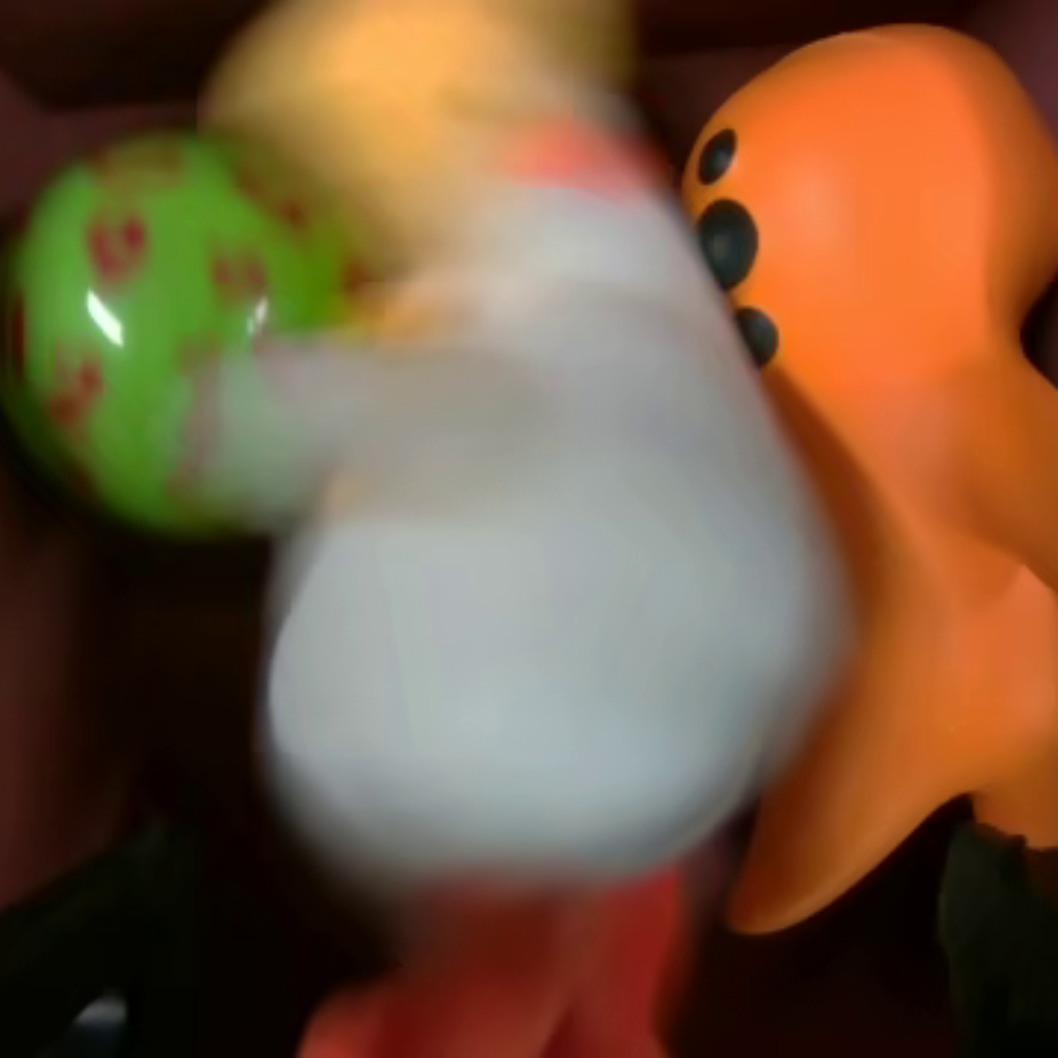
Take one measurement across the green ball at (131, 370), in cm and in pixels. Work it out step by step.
Real size: about 5.3 cm
Opposite edges: (77, 490), (231, 156)
Size in pixels = sqrt((231 - 77)^2 + (490 - 156)^2) = 368 px
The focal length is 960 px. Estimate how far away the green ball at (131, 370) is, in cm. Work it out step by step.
Depth = focal length * real size / size in pixels = 960 * 5.3 / 368 = 13.8 cm
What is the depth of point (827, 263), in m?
0.15
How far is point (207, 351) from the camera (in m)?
0.13
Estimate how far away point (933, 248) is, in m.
0.14
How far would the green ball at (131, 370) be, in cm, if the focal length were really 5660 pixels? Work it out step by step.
Depth = focal length * real size / size in pixels = 5660 * 5.3 / 368 = 81.5 cm
